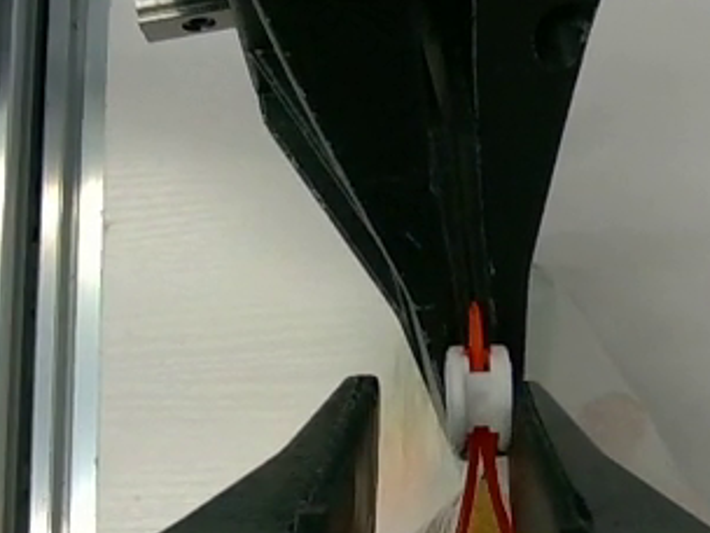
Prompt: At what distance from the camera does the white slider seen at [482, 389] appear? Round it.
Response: About 14 centimeters

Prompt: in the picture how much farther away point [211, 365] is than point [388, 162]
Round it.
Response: About 28 centimeters

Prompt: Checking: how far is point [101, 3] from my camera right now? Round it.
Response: About 44 centimeters

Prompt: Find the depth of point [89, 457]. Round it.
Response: About 40 centimeters

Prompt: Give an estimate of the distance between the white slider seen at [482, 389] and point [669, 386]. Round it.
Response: About 28 centimeters

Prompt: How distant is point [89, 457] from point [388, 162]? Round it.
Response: About 32 centimeters

